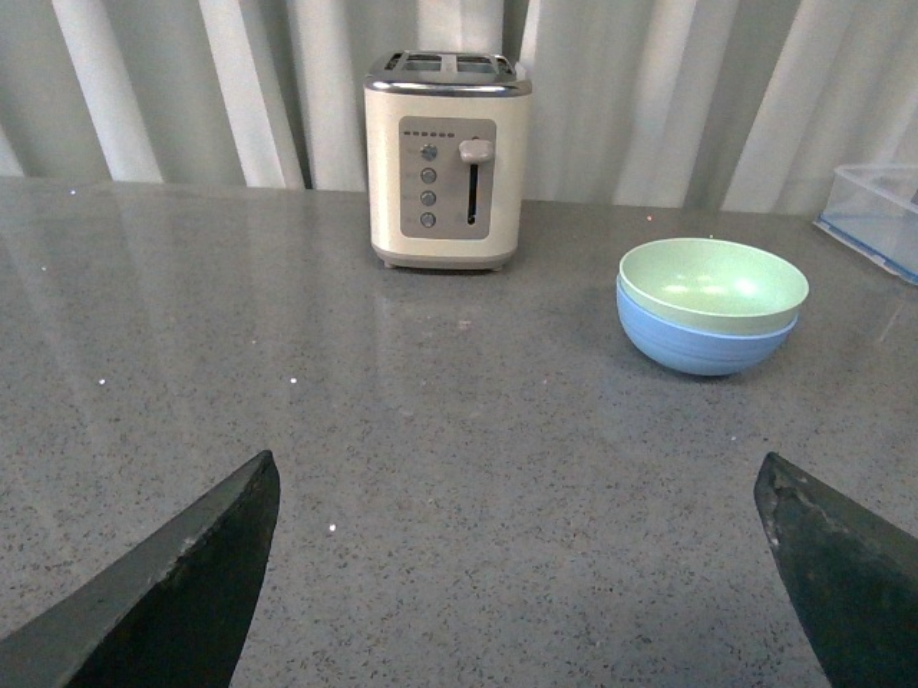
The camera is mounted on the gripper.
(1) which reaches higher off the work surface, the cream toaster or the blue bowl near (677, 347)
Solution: cream toaster
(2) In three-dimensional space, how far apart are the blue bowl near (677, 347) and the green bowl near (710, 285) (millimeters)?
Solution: 118
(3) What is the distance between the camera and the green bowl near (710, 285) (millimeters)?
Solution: 504
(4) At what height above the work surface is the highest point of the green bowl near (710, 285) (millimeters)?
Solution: 74
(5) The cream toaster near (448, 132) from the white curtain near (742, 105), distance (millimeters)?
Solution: 461
